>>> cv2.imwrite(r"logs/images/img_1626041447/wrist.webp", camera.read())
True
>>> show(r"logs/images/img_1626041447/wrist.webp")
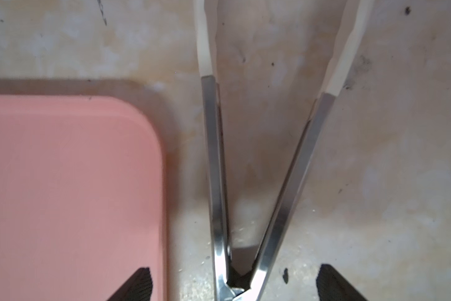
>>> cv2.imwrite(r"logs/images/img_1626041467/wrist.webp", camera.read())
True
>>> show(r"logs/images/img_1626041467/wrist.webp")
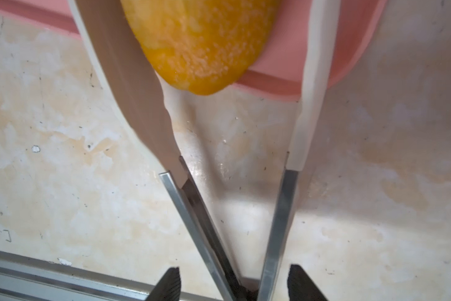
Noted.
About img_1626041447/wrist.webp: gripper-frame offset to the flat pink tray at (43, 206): 12 cm to the left, then 0 cm up, then 5 cm forward
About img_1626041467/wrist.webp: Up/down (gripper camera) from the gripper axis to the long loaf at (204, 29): up
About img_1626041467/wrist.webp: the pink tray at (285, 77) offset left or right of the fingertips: 3 cm to the right
